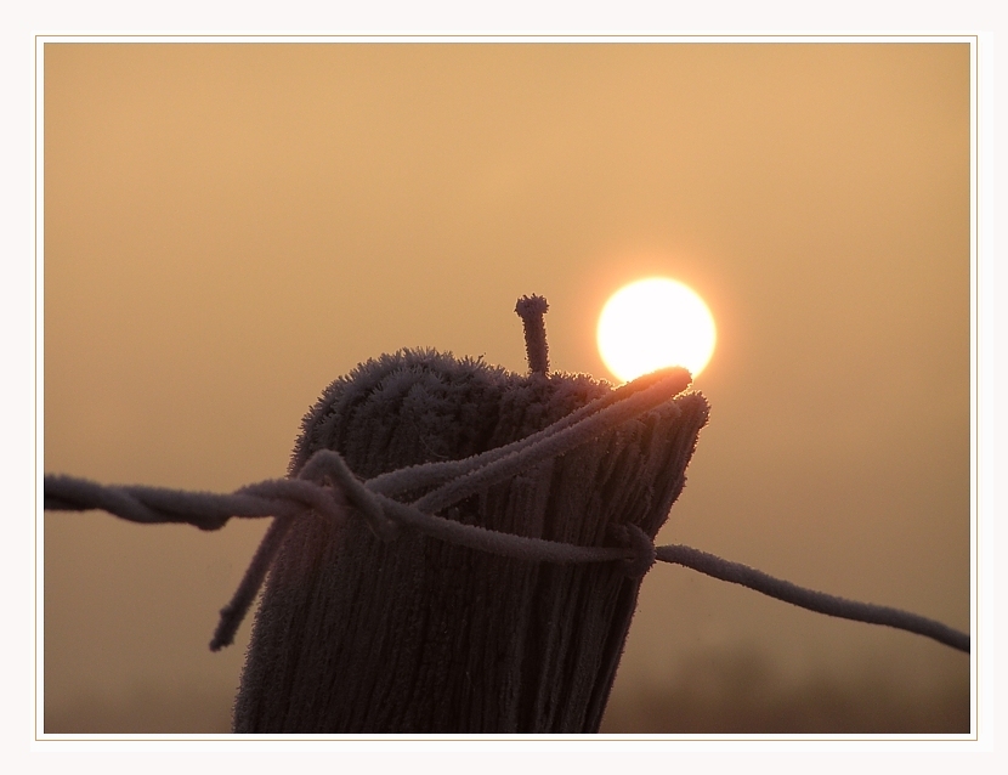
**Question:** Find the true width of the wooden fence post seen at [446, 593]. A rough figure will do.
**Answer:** 11cm.

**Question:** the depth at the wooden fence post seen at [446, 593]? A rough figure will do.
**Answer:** 36cm.

